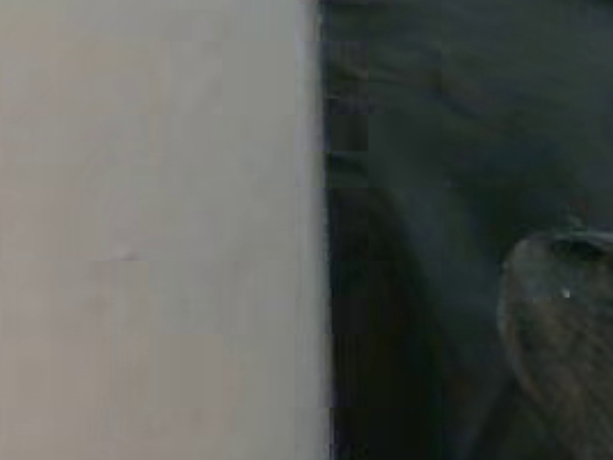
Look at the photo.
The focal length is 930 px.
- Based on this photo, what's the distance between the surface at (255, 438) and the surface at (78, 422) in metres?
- 0.013 m.
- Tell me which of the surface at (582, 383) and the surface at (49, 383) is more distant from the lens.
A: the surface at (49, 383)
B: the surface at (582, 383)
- B
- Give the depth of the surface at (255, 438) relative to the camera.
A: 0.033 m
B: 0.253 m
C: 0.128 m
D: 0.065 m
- D
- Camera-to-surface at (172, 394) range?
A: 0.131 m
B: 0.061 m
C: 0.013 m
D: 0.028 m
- B
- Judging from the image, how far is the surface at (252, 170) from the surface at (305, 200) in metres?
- 0.006 m.
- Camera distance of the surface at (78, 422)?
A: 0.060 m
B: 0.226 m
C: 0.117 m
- A
